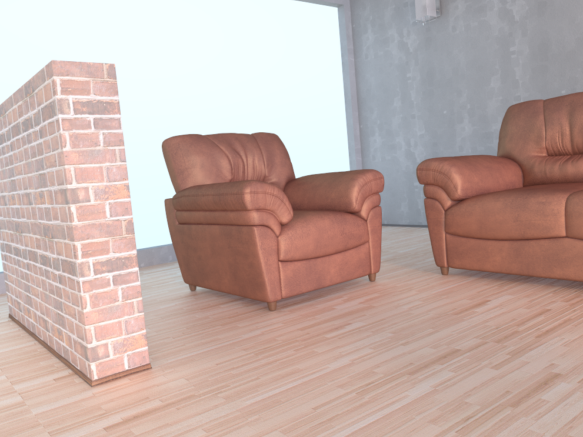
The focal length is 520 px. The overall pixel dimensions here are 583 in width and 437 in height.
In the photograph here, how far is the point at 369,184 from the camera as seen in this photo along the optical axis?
282 centimetres

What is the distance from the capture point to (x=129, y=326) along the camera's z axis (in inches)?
70.7

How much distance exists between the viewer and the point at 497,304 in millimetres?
2244

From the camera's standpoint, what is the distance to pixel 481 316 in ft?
6.92

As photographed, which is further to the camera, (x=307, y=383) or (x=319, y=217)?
(x=319, y=217)

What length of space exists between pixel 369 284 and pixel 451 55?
2741 millimetres

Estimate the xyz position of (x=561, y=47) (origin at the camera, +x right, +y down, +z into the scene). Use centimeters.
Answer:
(202, -128, 391)

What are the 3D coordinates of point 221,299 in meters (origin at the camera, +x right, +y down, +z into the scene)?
(-0.38, 0.44, 2.80)

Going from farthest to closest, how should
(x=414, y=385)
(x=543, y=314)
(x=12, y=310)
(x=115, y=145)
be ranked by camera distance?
(x=12, y=310) > (x=543, y=314) > (x=115, y=145) > (x=414, y=385)

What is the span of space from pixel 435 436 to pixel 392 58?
4502mm

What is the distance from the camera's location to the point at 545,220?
2.39 m

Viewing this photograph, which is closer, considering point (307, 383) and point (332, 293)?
point (307, 383)

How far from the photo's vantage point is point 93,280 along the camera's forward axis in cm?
172

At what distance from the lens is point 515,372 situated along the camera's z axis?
1.54m

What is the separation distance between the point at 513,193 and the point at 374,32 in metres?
3.26

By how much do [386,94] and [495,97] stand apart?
3.92 ft

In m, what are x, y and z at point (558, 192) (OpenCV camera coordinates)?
(1.23, -0.12, 2.40)

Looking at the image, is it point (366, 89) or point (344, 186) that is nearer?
point (344, 186)

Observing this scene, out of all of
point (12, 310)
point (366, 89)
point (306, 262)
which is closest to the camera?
point (306, 262)

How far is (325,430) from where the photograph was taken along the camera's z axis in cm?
129

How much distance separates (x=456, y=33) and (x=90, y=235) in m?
3.93

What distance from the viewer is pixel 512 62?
4218 millimetres

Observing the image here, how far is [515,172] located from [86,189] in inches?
96.2
